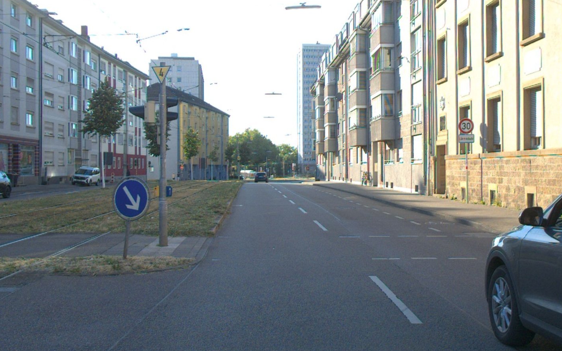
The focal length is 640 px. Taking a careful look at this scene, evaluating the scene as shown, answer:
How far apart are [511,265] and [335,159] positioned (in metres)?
64.3

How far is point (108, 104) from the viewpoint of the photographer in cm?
4591

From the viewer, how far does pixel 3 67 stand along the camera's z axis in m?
52.9

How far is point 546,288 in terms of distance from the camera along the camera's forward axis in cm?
488

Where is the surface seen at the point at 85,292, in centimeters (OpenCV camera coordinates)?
(-245, 140, 820)

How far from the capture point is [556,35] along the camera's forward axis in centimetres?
1836

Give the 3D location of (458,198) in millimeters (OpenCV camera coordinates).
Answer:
(7625, 950, 27397)

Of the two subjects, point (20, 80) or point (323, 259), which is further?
point (20, 80)

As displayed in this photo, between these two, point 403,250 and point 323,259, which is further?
point 403,250

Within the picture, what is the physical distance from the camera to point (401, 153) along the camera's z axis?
3810cm

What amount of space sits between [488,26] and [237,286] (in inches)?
744

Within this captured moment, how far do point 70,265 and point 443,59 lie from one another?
24.2 metres

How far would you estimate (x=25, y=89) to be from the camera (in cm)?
5768

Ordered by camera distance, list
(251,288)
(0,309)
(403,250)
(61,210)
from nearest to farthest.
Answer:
(0,309) → (251,288) → (403,250) → (61,210)

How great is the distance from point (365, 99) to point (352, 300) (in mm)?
42281

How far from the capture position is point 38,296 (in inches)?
310

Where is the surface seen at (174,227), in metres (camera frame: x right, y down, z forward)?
(-2.57, 1.19, 15.58)

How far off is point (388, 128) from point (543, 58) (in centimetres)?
2003

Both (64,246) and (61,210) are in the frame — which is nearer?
(64,246)

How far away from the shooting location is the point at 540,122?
20.2 m

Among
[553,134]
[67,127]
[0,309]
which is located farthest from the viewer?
[67,127]

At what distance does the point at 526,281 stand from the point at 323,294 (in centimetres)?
314

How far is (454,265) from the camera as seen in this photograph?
10.5 meters
